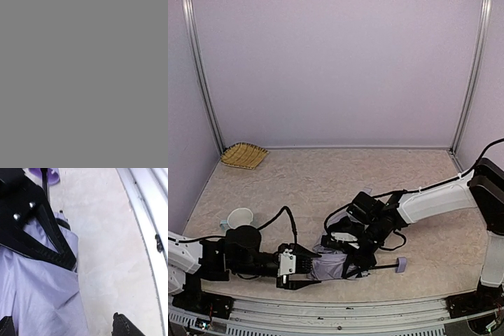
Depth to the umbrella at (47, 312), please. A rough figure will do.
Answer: 109 mm
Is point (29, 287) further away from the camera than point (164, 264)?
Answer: no
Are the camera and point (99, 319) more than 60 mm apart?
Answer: yes
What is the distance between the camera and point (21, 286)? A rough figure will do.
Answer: 110 mm
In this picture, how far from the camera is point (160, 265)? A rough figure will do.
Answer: 155 mm
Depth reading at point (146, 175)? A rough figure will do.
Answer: 200 mm
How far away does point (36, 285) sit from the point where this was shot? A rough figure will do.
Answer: 114 mm
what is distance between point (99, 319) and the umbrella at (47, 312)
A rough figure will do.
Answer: 66 mm
